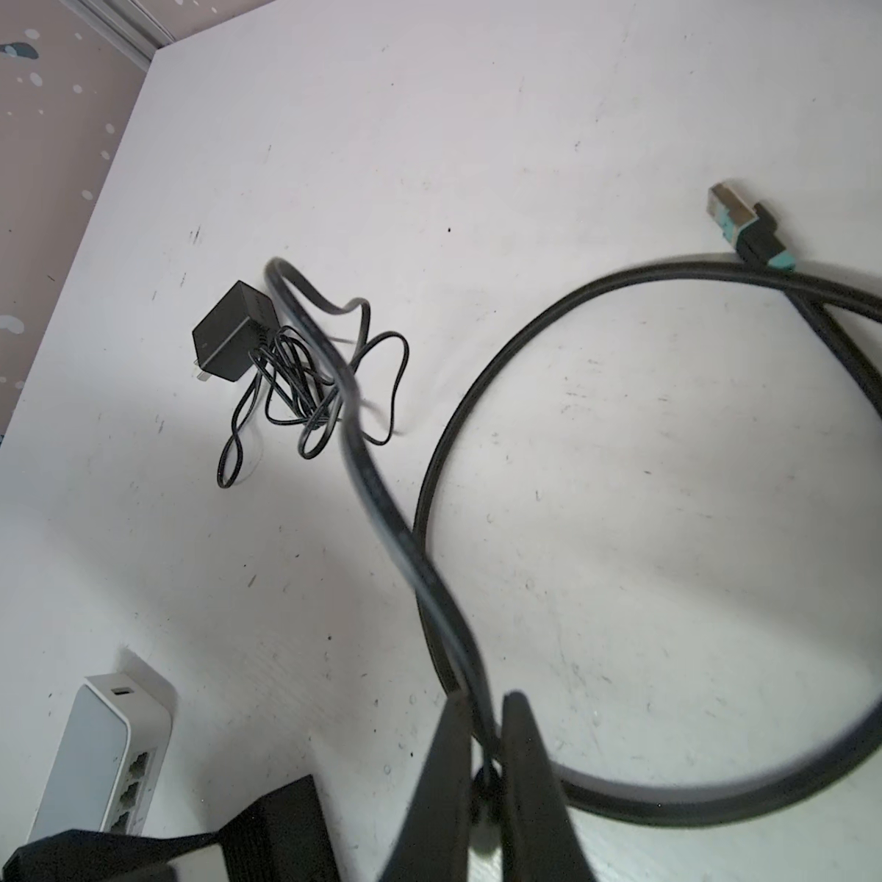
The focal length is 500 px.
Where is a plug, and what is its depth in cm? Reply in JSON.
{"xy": [747, 225], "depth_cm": 18.2}
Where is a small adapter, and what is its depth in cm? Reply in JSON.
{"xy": [237, 325], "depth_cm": 30.1}
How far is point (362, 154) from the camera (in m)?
0.32
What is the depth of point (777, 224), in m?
0.18
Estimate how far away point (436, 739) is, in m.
0.08
